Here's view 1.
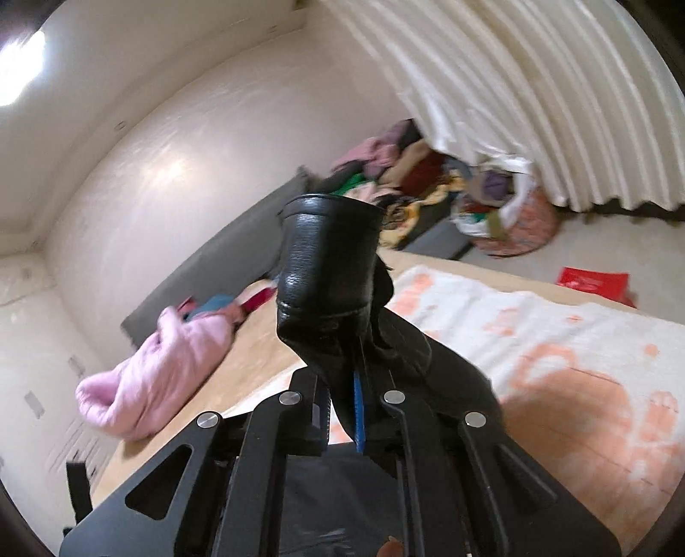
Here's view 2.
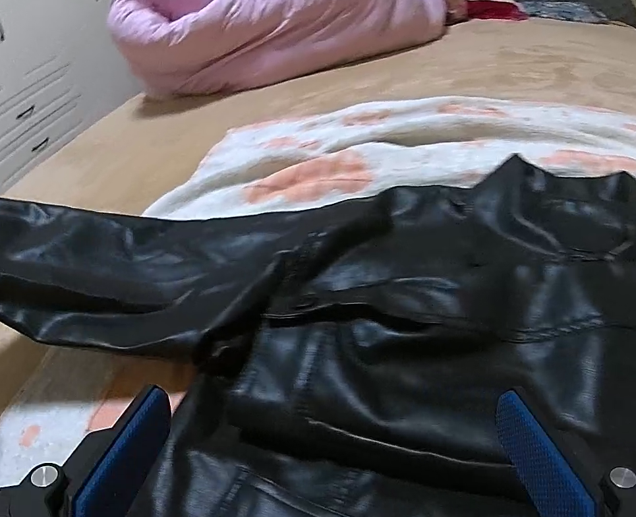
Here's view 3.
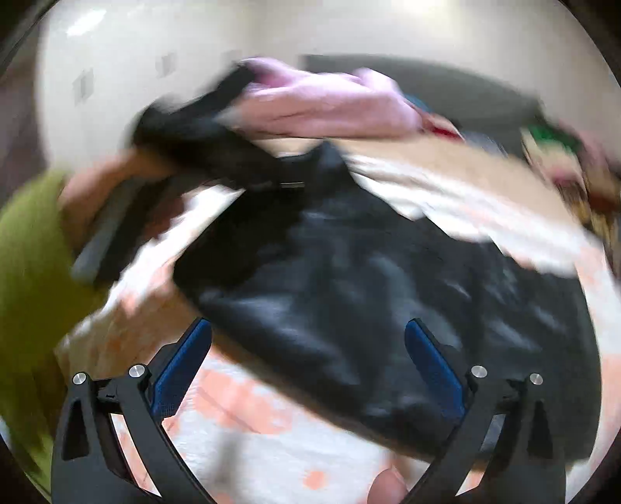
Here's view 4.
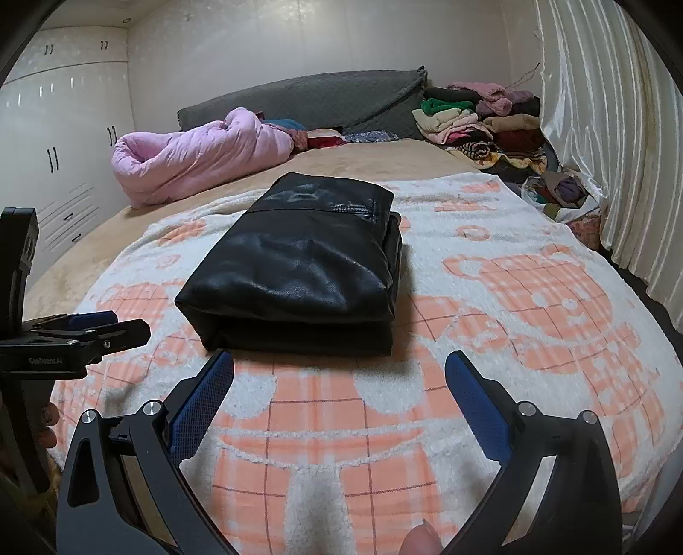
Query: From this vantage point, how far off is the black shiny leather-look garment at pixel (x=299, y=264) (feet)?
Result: 0.7
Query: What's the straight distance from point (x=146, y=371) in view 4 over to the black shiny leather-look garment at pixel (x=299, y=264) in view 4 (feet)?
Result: 0.7
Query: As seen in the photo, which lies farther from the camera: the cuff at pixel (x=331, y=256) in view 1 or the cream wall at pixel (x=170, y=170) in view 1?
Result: cream wall
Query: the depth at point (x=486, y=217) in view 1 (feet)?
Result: 3.8
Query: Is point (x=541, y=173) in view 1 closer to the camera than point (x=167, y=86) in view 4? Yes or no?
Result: yes
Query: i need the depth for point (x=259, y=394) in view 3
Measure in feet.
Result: 0.5
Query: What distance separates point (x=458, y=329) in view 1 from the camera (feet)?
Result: 1.2
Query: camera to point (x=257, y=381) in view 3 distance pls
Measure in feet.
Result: 0.6
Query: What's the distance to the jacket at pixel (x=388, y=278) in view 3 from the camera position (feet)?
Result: 0.7
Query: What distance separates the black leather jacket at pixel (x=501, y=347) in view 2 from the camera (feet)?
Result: 0.7
